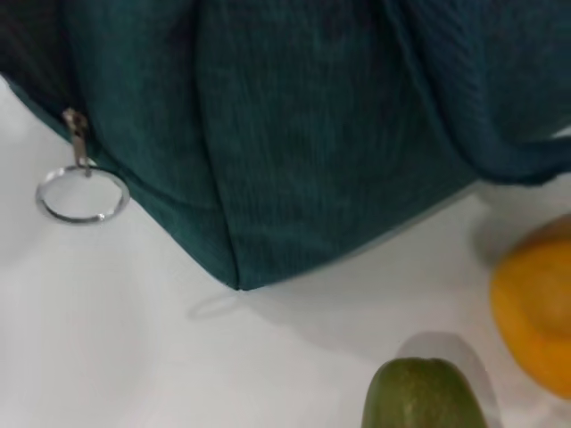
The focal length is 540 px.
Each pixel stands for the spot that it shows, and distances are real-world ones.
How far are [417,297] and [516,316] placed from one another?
4.4 centimetres

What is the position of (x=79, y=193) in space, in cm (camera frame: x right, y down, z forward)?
(-9.8, -1.0, 25.0)

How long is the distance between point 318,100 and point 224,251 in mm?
78

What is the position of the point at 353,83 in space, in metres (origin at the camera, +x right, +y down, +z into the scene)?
(0.012, -0.027, 0.109)

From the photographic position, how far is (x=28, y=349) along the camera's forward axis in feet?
0.77

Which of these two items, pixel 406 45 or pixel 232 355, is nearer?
pixel 406 45

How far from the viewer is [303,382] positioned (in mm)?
222

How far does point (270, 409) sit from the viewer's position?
0.22 meters

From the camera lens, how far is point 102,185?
0.823 ft

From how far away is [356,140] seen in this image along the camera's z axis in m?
0.12

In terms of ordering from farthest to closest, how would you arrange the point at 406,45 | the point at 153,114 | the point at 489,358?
the point at 489,358, the point at 153,114, the point at 406,45

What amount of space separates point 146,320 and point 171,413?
0.04m

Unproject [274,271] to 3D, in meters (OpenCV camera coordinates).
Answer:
(-0.006, 0.020, 0.193)

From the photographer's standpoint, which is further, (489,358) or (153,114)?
(489,358)

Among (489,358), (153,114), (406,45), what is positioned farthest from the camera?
(489,358)

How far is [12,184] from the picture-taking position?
255mm

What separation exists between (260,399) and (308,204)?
106 mm

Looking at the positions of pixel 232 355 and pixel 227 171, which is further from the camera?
pixel 232 355

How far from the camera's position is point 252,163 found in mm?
134

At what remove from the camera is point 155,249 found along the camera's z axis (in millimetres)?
242

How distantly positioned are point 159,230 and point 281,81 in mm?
150

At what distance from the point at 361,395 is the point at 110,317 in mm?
112

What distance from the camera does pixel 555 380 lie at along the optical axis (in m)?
0.18
